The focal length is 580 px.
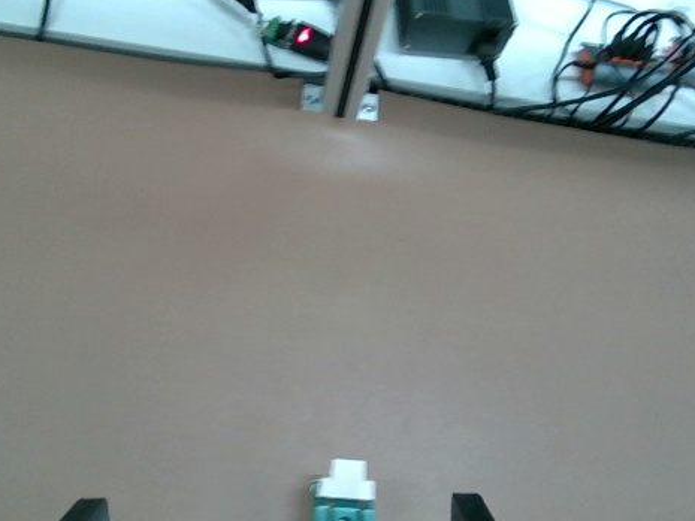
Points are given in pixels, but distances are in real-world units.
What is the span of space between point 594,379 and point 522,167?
0.734 ft

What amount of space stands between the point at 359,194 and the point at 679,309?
32.8 centimetres

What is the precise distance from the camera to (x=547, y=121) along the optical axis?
2.138 ft

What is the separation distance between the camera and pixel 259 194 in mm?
540

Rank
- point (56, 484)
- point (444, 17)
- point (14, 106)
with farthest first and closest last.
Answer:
point (444, 17) → point (14, 106) → point (56, 484)

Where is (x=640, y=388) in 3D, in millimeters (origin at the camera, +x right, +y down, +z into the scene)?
(262, 116, 524)

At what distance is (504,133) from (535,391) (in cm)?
27.5

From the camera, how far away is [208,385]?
1.495ft

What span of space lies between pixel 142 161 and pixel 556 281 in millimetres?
405

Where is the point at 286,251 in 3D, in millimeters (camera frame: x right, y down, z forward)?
(-55, -8, 520)

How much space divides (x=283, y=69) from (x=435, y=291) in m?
0.28

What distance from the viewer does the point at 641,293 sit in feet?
1.87

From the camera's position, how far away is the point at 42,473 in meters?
0.41

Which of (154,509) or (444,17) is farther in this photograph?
(444,17)

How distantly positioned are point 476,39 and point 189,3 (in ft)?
1.02

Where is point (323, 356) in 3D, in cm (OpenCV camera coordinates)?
(-2.0, 8.1, 48.4)

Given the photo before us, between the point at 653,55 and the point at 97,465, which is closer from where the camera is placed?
the point at 97,465

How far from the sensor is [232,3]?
0.64 meters

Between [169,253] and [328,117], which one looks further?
[328,117]

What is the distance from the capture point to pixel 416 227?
0.56 m

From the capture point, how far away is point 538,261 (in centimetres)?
56.3

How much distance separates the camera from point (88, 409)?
43.1 centimetres

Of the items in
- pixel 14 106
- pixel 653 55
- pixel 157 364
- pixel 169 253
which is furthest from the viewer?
pixel 653 55
